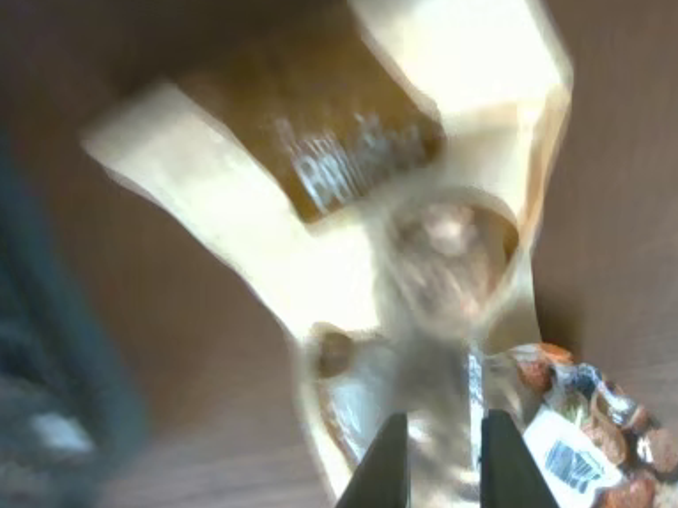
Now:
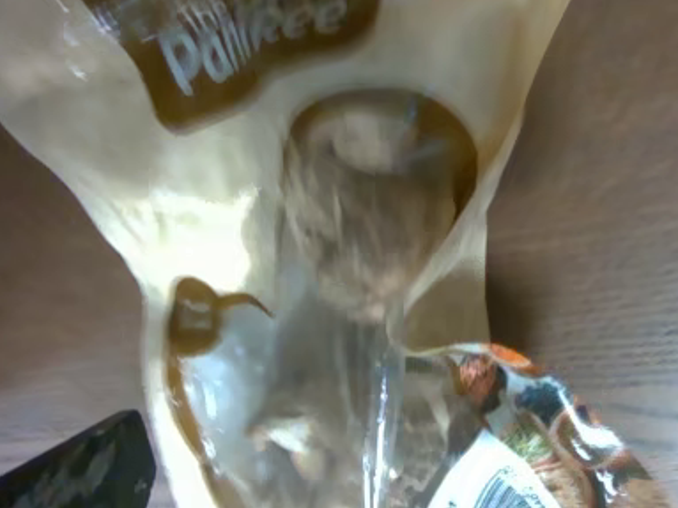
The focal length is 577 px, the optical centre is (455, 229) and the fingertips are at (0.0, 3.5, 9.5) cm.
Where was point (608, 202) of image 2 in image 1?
[620, 228]
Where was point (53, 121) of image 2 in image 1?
[228, 229]
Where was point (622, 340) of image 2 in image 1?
[642, 331]
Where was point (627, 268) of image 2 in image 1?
[640, 275]
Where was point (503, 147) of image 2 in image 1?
[534, 215]
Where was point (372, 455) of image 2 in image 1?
[468, 430]
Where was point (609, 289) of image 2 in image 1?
[629, 295]
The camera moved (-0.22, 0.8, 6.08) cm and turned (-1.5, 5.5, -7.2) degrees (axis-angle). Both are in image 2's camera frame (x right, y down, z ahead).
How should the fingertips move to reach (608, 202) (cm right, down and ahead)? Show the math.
Match in image 1: (620, 228)
Lens distortion: small
Corrected for the turn = (620, 228) rotated by (1.5, -5.5, 7.2) degrees = (561, 230)
Parallax in x = 561 - 608 = -47 px
Pixels from centre = 561 - 455 = 106 px
Depth = (focal length · move right - pixels from centre · move ahead) / parallax = (577 · (-0.22) - 106 · 6.08) / (-47) = (-126.94 - 644.48) / (-47) = -771.42 / (-47) = 16.4 cm
Right of the camera = (x - centre x) · depth / focal length = (608 - 455) · 16.4 / 577 = 4.3 cm
Down from the camera = (y - centre y) · depth / focal length = (202 - 229) · 16.4 / 577 = -0.8 cm
Offset = (right, down, depth) - fingertips = (4.3, -0.8, 16.4) - (0.0, 3.5, 9.5) = (4.3, -4.3, 6.9) cm
Between the fingers? no
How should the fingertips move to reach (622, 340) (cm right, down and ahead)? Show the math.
Match in image 1: (642, 331)
Lens distortion: small
Corrected for the turn = (642, 331) rotated by (1.5, -5.5, 7.2) degrees = (569, 332)
Parallax in x = 569 - 622 = -53 px
Pixels from centre = 569 - 455 = 114 px
Depth = (focal length · move right - pixels from centre · move ahead) / parallax = (577 · (-0.22) - 114 · 6.08) / (-53) = (-126.94 - 693.12) / (-53) = -820.06 / (-53) = 15.5 cm
Right of the camera = (x - centre x) · depth / focal length = (622 - 455) · 15.5 / 577 = 4.5 cm
Down from the camera = (y - centre y) · depth / focal length = (340 - 229) · 15.5 / 577 = 3.0 cm
Offset = (right, down, depth) - fingertips = (4.5, 3.0, 15.5) - (0.0, 3.5, 9.5) = (4.5, -0.5, 6.0) cm
Between the fingers? no
